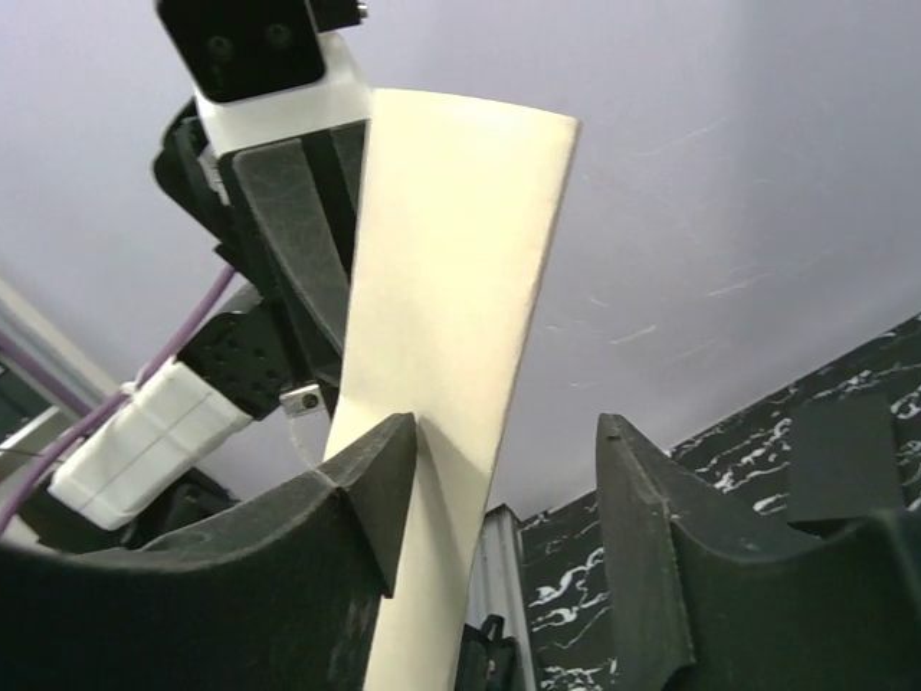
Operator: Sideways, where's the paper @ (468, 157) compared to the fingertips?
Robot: 0.5 cm left
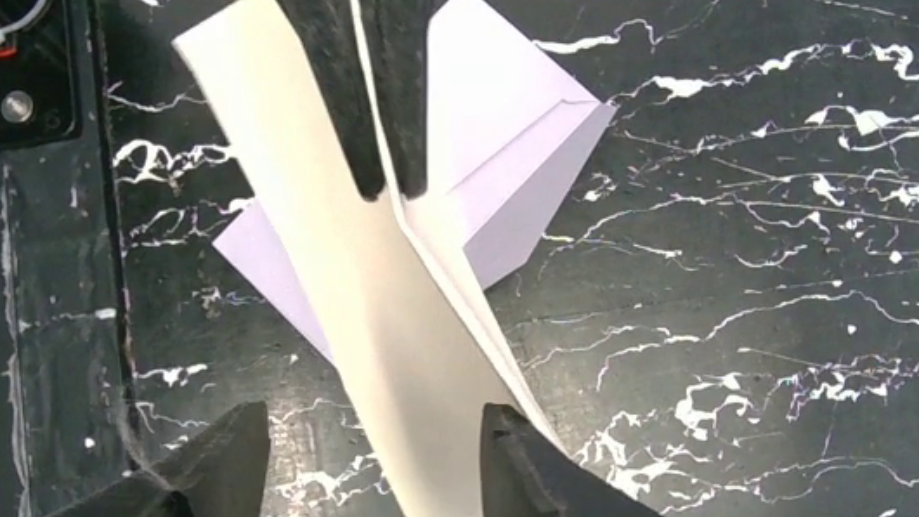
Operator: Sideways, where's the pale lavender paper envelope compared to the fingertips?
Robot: 7.6 cm right
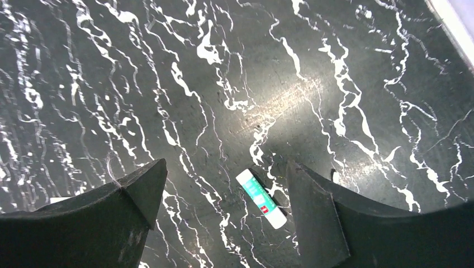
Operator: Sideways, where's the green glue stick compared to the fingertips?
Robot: 3.0 cm right
